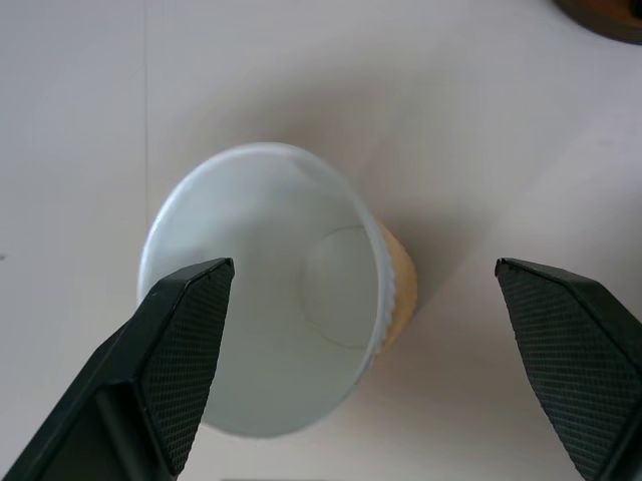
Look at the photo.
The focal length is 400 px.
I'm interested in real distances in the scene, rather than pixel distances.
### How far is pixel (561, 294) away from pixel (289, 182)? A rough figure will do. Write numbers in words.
Seven centimetres

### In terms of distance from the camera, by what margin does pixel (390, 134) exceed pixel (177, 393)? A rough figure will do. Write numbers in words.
Ten centimetres

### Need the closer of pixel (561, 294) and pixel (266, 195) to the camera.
Pixel (561, 294)

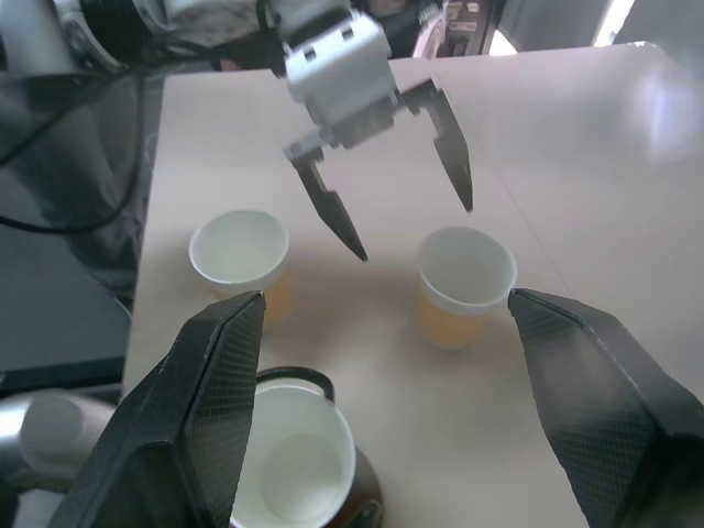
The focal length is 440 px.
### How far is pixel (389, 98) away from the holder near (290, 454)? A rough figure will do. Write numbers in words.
Twenty-four centimetres

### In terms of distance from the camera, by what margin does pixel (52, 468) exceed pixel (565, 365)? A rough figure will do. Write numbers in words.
Thirty-one centimetres

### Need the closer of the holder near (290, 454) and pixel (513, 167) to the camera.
The holder near (290, 454)

